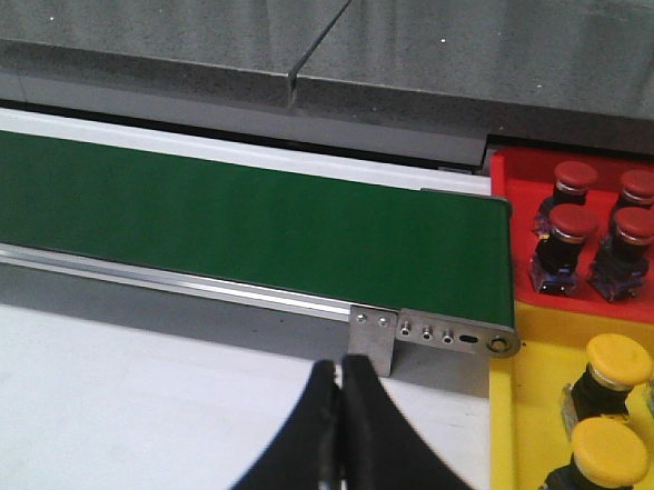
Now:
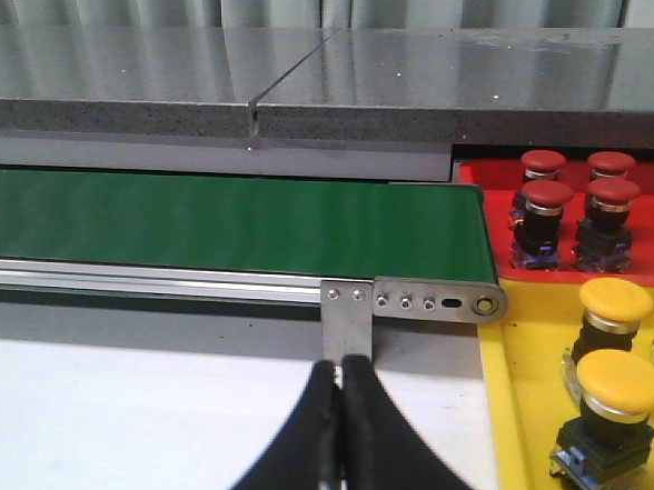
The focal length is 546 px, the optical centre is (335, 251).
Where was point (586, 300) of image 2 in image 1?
[591, 356]
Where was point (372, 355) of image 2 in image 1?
[390, 367]
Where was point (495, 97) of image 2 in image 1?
[537, 85]
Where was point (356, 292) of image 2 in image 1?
[382, 319]
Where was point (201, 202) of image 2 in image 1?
[241, 198]
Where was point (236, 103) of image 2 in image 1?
[275, 72]
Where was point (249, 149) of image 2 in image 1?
[285, 115]
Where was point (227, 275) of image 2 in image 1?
[265, 290]
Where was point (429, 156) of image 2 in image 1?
[465, 139]
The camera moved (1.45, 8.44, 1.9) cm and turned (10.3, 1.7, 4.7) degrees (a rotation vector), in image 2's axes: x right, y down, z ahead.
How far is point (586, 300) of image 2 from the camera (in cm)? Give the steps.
Same point in image 1: (591, 356)
Lens distortion: small
Without the rotation = (591, 356) rotated by (-10.3, -1.7, -4.7) degrees = (595, 438)
Shift in y = 438 - 300 = 138 px
Pixels from centre = 438 - 251 = 187 px
Depth = (focal length · move down - pixels from centre · move ahead) / shift = (546 · 8.44 - 187 · 1.9) / 138 = (4608.24 - 355.3) / 138 = 4252.94 / 138 = 30.8 cm
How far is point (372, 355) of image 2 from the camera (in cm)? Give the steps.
Same point in image 1: (390, 367)
Lens distortion: small
Without the rotation = (390, 367) rotated by (-10.3, -1.7, -4.7) degrees = (390, 470)
Shift in y = 470 - 355 = 115 px
Pixels from centre = 470 - 251 = 219 px
Depth = (focal length · move down - pixels from centre · move ahead) / shift = (546 · 8.44 - 219 · 1.9) / 115 = (4608.24 - 416.1) / 115 = 4192.14 / 115 = 36.5 cm
